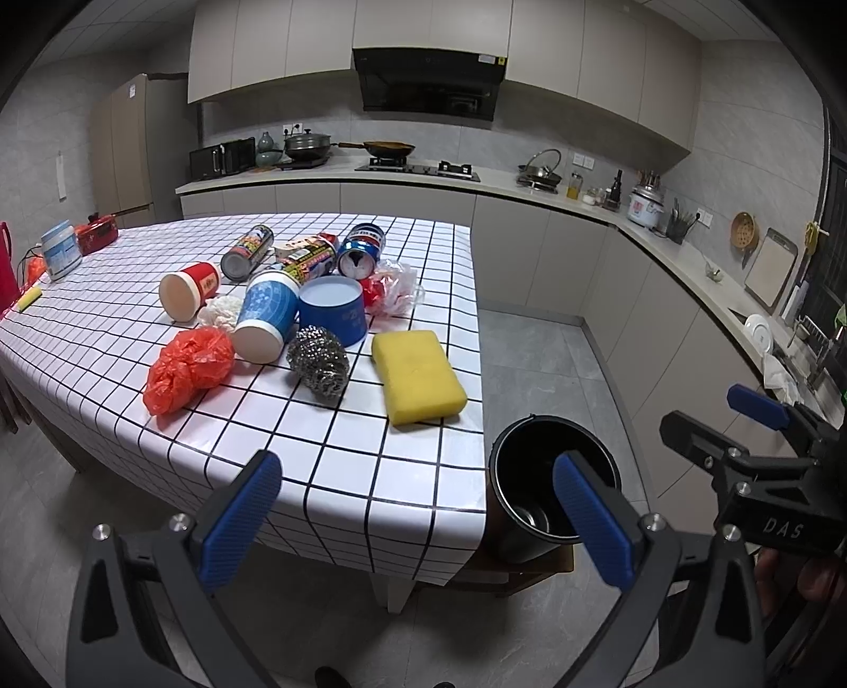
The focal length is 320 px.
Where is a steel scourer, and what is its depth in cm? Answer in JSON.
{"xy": [319, 365], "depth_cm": 26.8}
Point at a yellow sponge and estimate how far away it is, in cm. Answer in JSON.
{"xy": [419, 376], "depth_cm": 28.7}
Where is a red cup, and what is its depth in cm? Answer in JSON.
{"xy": [189, 290], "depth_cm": 33.3}
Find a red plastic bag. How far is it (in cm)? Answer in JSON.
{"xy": [188, 368], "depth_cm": 24.5}
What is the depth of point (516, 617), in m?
0.769
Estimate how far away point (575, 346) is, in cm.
188.3
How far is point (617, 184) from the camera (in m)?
1.622
